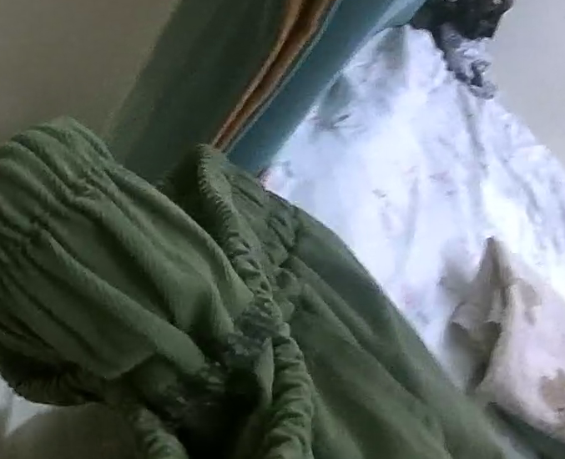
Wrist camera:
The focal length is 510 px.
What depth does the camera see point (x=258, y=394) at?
97 millimetres
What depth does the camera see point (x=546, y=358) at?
302 millimetres
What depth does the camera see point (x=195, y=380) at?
93 millimetres
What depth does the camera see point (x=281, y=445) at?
89 millimetres
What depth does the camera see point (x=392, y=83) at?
533 millimetres
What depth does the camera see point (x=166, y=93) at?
245 millimetres
